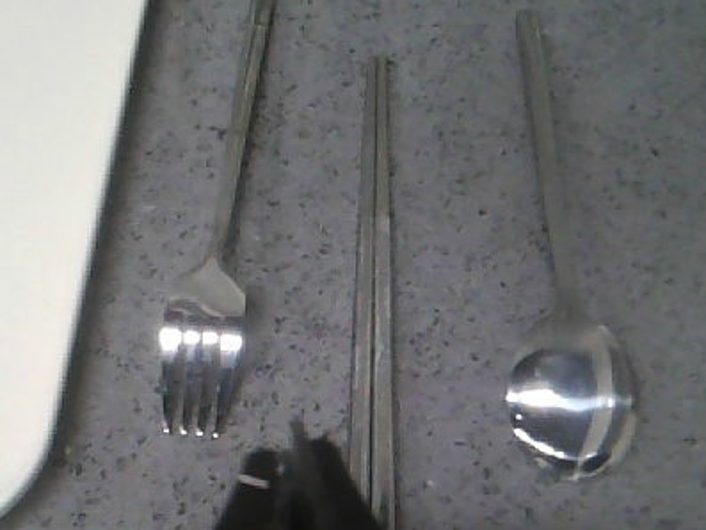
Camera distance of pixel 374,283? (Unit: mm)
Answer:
279
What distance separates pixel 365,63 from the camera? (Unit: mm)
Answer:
328
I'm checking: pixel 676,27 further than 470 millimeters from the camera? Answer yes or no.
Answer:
no
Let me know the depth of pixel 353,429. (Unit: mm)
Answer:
252
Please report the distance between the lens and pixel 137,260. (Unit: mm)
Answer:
278
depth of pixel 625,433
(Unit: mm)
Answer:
258
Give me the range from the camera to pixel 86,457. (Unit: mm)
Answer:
244
